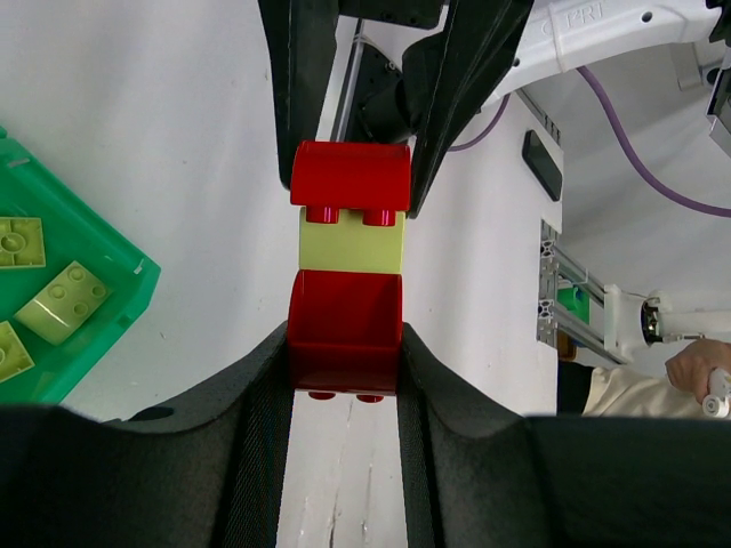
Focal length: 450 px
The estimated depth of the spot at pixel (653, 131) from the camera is 100.1 cm.
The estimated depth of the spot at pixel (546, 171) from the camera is 89.5 cm.
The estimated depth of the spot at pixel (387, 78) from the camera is 56.4 cm.
